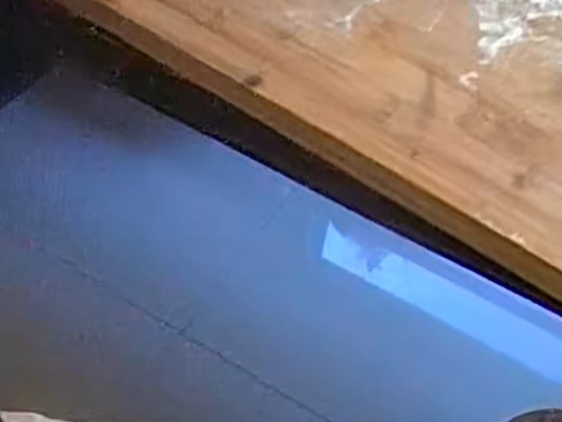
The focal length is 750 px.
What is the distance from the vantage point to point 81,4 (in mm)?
359

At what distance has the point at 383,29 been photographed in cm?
36.1

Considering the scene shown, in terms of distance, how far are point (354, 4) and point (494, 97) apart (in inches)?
3.42

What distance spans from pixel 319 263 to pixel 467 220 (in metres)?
0.930

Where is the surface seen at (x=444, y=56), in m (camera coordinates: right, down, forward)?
(0.077, -0.073, 0.353)

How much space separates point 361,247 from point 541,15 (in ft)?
2.718

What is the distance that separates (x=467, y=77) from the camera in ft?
1.135

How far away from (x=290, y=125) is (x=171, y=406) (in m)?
1.012

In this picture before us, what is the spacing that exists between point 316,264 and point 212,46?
2.935ft

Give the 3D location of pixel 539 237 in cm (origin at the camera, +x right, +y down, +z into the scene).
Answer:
(10.0, 1.0, 29.2)

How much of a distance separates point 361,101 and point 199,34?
86 mm

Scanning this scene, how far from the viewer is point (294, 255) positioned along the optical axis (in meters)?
1.217

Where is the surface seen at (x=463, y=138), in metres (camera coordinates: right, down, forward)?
(0.078, -0.031, 0.323)

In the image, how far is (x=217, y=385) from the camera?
1.257m

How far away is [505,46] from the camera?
0.363m

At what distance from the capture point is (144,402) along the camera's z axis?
4.123ft

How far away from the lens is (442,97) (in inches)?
13.34

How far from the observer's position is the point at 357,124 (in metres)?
0.323
